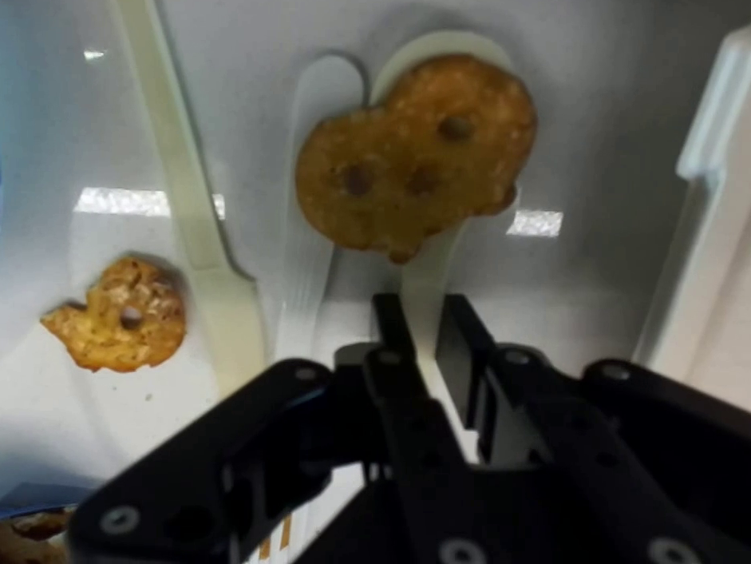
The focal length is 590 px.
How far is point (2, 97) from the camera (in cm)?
14.6
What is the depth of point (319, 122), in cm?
14.9
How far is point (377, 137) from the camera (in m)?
0.145
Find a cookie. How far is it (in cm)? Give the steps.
Position in the image: (121, 335)
Edges: (93, 286), (154, 365)
Span in the image = √((154 - 93)² + (365 - 286)²) = 100 px
Physical span ≈ 2.9 cm
Distance = focal length · physical span / span in the image = 590 · 2.9 / 100 = 17.1 cm
